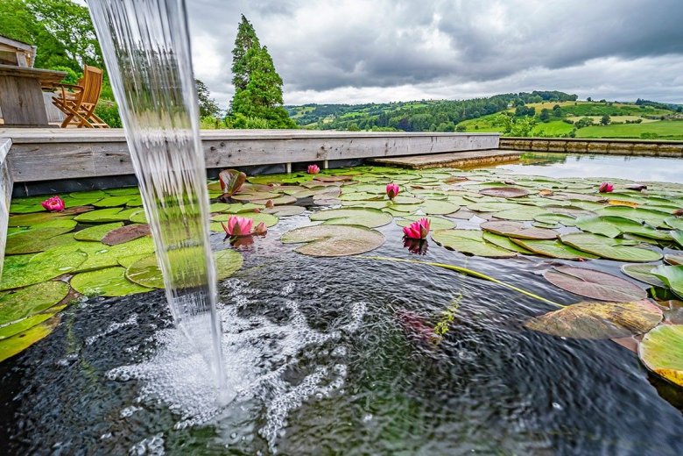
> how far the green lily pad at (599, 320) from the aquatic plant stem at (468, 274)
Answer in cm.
24.7 cm
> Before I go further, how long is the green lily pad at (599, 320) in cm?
23.0 cm
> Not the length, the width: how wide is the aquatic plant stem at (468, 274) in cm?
0.9 cm
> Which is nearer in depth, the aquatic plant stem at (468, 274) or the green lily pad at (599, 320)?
the green lily pad
